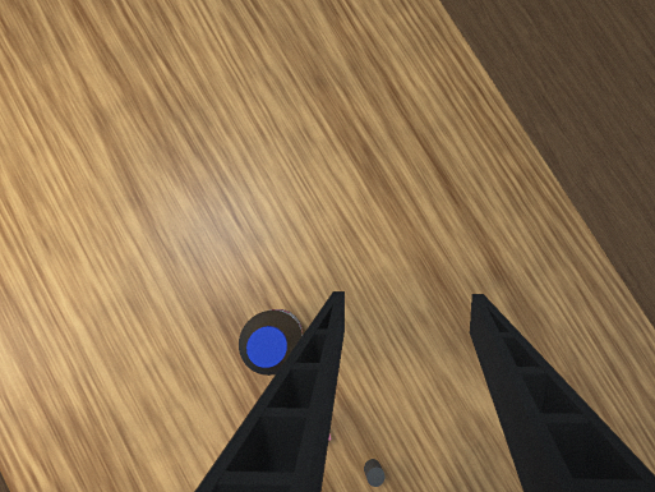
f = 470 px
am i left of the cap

nope

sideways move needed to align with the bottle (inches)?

3.7 in left

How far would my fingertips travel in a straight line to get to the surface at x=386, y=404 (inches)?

~15.2 in

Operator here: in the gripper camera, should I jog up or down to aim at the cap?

down

